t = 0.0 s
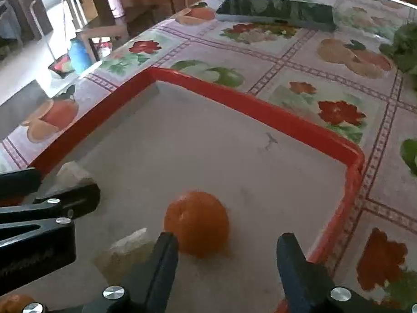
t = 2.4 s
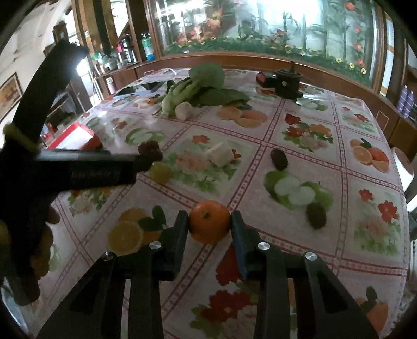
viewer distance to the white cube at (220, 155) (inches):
6.9
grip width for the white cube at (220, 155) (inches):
1.2
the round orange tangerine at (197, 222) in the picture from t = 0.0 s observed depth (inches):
5.6
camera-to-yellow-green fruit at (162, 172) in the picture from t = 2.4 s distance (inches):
7.4
